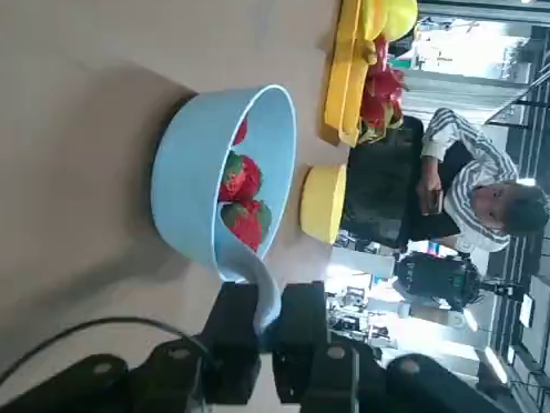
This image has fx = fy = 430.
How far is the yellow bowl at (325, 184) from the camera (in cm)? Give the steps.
Actual size ≈ 10.2 cm
Edges: (317, 239), (327, 166)
Size in pixels = √((327 - 317)² + (239 - 166)²) = 74 px
Depth = focal length × actual size / size in pixels = 430 × 10.2 / 74 = 59.3 cm
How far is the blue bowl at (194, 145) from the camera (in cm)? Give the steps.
Actual size ≈ 9.3 cm
Edges: (201, 262), (241, 89)
Size in pixels = √((241 - 201)² + (262 - 89)²) = 178 px
Depth = focal length × actual size / size in pixels = 430 × 9.3 / 178 = 22.5 cm
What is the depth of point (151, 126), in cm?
22.4
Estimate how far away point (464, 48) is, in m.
6.512
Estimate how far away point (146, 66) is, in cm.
21.2
